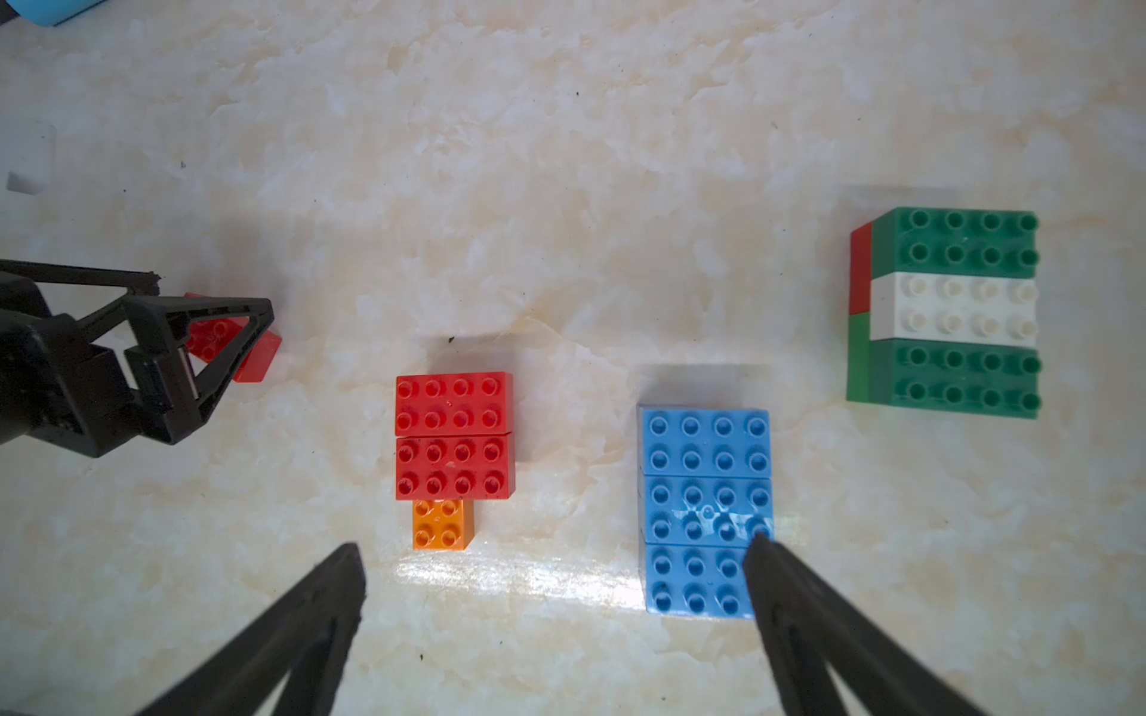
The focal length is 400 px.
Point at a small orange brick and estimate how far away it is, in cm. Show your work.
Pixel: (443, 526)
Endpoints: (413, 525), (473, 525)
Size in the image = 473 − 413 = 60 px
Real size ≈ 3.5 cm
Distance = focal length × real size / size in the image = 400 × 3.5 / 60 = 23.3 cm
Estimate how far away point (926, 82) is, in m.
0.252
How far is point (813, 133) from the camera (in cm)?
25.6
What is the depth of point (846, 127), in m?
0.254
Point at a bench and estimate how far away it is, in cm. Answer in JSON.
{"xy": [619, 186], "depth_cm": 26.5}
